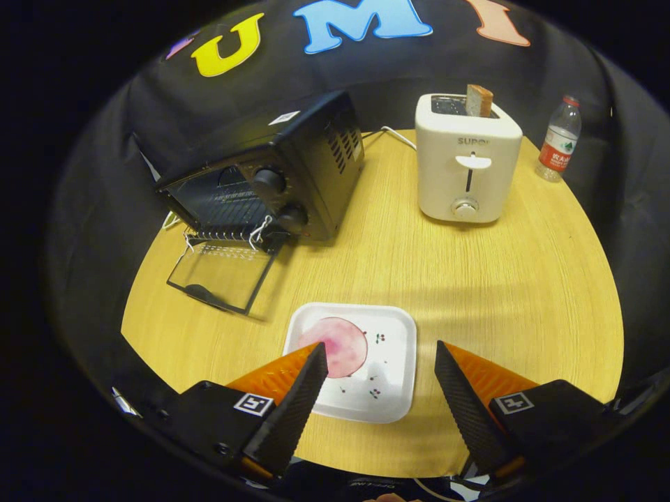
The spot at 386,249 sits 32 cm from the camera.
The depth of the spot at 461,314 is 22 cm.
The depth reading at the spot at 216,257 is 43 cm.
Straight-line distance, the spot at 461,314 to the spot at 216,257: 45 cm.
